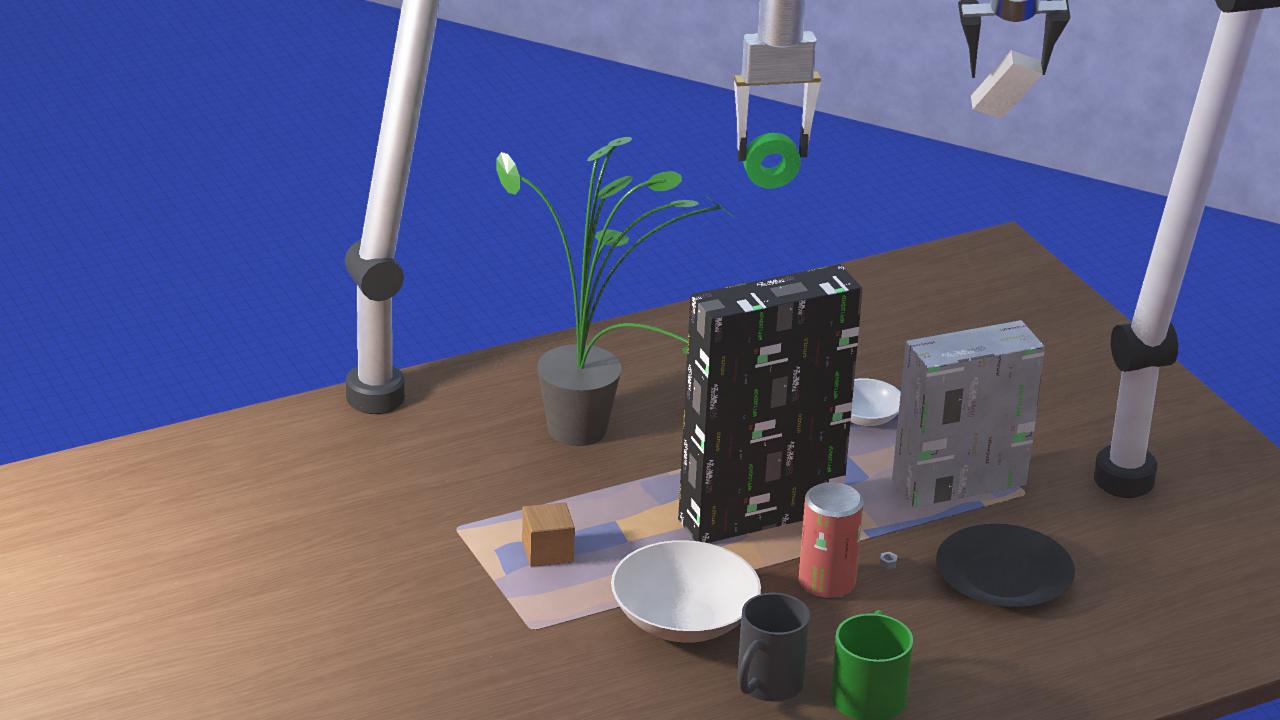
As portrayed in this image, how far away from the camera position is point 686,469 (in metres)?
3.628

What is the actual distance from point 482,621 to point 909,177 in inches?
112.85

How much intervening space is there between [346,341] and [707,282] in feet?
2.293

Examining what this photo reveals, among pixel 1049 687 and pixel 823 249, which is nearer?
pixel 1049 687

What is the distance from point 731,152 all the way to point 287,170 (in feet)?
2.907

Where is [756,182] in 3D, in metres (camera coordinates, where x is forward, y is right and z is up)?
(3.937, 0.147, 0.224)

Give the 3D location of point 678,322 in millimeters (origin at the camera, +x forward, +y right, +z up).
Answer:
(4052, 50, 49)

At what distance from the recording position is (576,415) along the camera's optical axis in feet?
12.373

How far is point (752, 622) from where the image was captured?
3.428 metres

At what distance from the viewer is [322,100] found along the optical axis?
6382 mm

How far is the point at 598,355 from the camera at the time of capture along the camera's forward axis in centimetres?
380.9

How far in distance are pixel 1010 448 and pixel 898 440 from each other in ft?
0.439

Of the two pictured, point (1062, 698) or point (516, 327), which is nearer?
point (1062, 698)

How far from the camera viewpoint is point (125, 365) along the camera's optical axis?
553.1cm

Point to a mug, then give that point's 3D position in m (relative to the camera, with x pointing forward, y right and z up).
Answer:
(871, 667), at (3.346, 0.248, -0.329)

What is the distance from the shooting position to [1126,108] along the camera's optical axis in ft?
20.092

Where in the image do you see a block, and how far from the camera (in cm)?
[1006,84], 396.1 cm

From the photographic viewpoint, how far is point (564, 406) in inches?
148.25

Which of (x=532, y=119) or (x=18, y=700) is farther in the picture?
(x=532, y=119)
